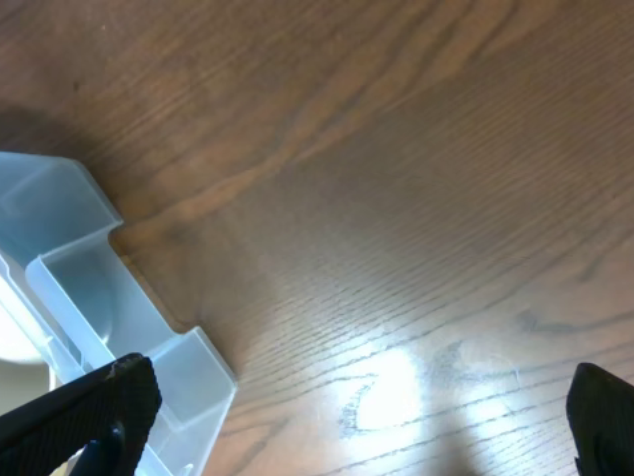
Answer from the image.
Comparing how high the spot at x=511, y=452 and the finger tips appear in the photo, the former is lower.
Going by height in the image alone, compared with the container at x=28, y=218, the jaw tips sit lower.
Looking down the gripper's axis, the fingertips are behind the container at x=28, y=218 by 18.3 cm.
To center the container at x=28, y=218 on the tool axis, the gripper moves 21.4 cm to the left and 3.3 cm down.
